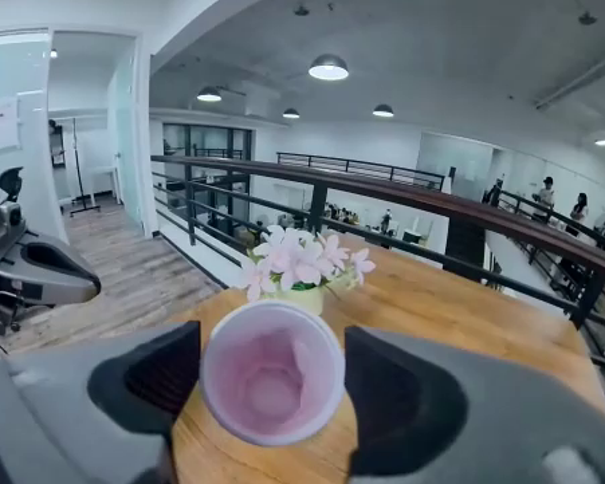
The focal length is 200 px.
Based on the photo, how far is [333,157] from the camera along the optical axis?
611.6 cm

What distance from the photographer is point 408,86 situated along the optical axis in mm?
3991

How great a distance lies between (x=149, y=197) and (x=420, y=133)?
6185 millimetres

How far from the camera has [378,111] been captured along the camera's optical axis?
456.6 cm

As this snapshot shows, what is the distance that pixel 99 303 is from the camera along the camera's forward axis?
3.468 feet

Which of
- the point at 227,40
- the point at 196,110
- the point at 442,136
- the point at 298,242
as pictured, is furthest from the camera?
the point at 442,136

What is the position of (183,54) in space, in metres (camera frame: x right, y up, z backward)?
(-2.312, 3.895, -2.717)

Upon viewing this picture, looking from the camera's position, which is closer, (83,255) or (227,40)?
(83,255)

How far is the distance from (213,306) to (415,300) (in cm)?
48.0

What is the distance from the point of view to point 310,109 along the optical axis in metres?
5.52

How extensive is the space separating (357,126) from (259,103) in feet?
9.47

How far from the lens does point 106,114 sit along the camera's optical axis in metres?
2.39

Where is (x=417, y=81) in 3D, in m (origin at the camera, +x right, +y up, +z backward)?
(2.896, 3.683, -3.771)

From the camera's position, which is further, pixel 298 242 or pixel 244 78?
pixel 244 78

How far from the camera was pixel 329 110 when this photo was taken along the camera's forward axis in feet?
17.68

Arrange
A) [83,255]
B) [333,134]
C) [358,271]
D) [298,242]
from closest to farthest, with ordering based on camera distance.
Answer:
[298,242], [358,271], [83,255], [333,134]

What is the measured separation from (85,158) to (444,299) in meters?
5.17

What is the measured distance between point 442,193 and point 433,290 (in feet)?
1.21

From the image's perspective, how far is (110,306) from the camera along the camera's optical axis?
3.538 feet

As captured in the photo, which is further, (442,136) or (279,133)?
(279,133)

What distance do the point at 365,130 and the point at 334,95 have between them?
1.33 m

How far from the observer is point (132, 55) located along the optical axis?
1.18 m

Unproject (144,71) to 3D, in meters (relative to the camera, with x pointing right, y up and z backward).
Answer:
(-1.602, 1.806, -1.305)
